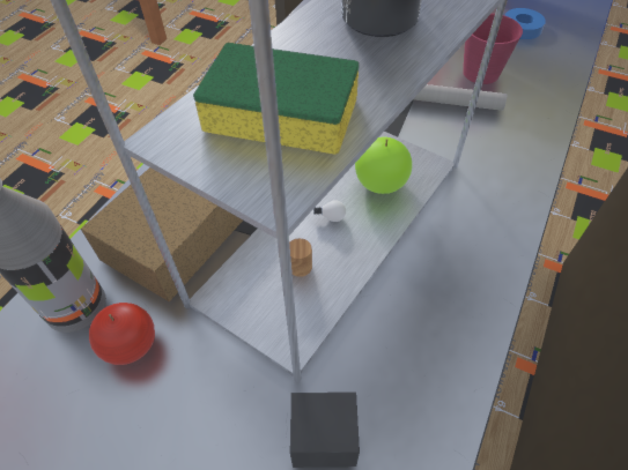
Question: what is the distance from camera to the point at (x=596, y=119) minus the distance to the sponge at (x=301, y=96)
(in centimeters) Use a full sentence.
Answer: Along the viewing axis, the point at (x=596, y=119) lies beyond the sponge at (x=301, y=96) by 170.4 centimetres.

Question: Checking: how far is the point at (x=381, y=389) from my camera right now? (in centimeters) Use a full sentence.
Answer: From the viewpoint of this photo, the point at (x=381, y=389) is 52.8 centimetres away.

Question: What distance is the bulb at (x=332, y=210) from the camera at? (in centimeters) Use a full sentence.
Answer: Looking through the camera, the bulb at (x=332, y=210) is about 63.3 centimetres away.

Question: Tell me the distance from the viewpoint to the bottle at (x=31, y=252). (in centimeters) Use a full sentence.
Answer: The bottle at (x=31, y=252) appears at a camera distance of 46.6 centimetres.

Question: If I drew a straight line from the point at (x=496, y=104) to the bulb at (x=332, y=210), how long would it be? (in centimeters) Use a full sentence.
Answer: The point at (x=496, y=104) and the bulb at (x=332, y=210) sit about 33.7 centimetres from each other.

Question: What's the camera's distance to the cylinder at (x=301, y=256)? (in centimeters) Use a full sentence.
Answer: Seen from the camera, the cylinder at (x=301, y=256) lies at a depth of 57.5 centimetres.

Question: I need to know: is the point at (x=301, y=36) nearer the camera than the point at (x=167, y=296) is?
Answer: yes

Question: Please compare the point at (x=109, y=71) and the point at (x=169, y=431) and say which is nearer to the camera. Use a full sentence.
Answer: Of the point at (x=169, y=431) and the point at (x=109, y=71), the one nearer the lens is the point at (x=169, y=431).

